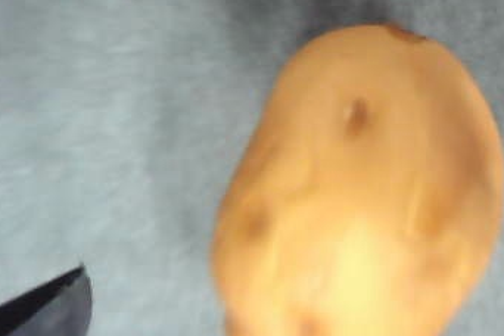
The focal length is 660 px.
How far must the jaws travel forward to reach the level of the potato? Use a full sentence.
To be level with the potato, the gripper must still advance 0.014m.

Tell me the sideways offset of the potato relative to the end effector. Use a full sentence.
Laterally, the potato lies away from the gripper tips by 0.006m to the right.

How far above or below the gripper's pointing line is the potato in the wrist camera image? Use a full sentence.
The up/down move of the end effector in its own frame that lines it up with the potato is 0.009m up.

